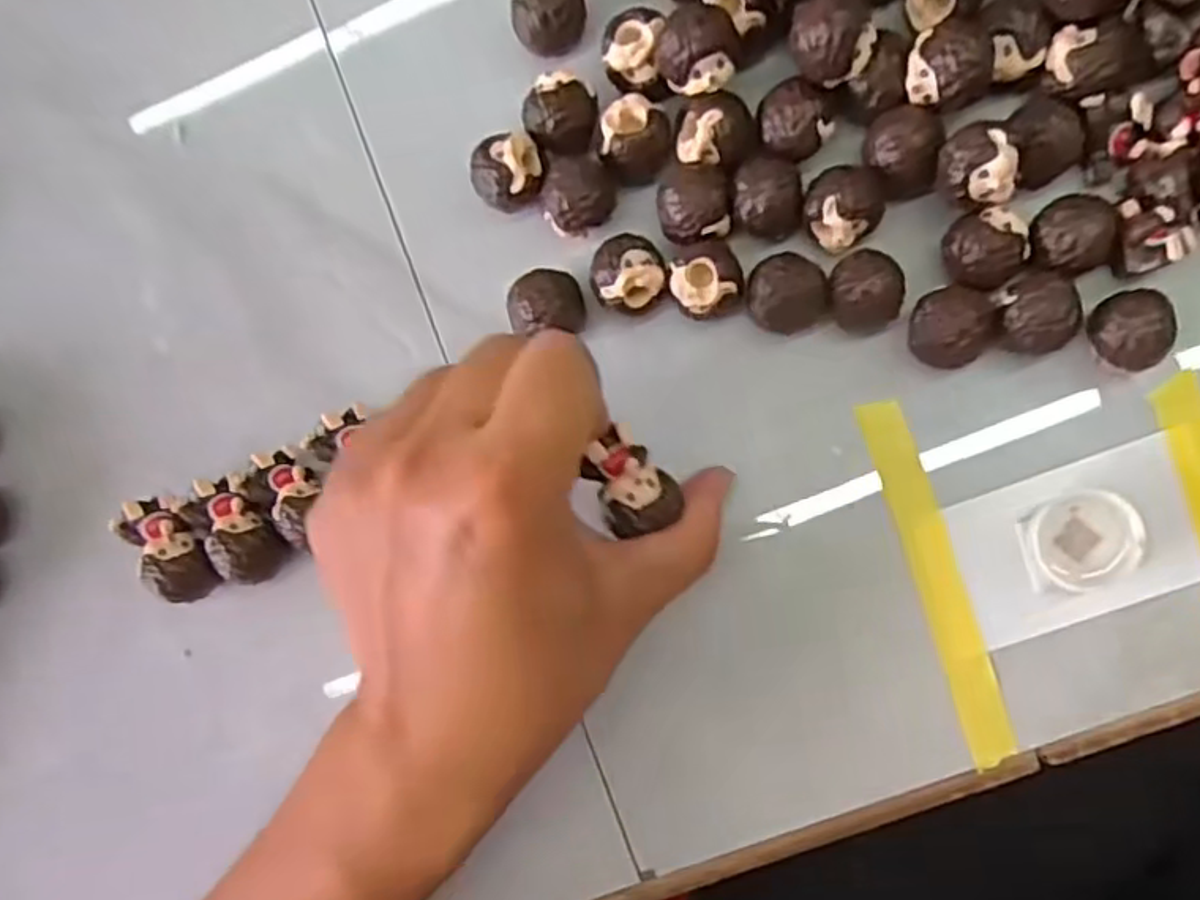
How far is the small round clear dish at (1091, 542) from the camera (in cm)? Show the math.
Endpoints: (1021, 542), (1146, 542)
True size: about 4.0 cm
Apparent size = 1146 - 1021 = 125 px
Focal length: about 900 px
Depth = focal length * true size / apparent size = 900 * 4.0 / 125 = 28.8 cm
